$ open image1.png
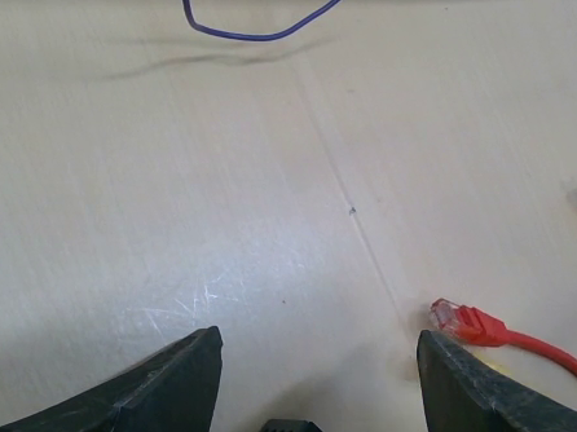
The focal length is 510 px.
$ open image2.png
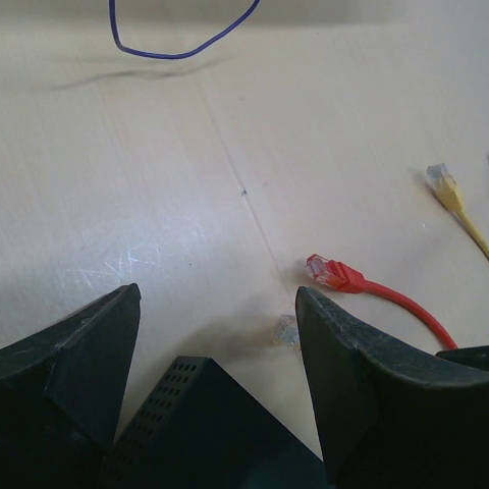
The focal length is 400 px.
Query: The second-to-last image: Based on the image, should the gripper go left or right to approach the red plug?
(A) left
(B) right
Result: B
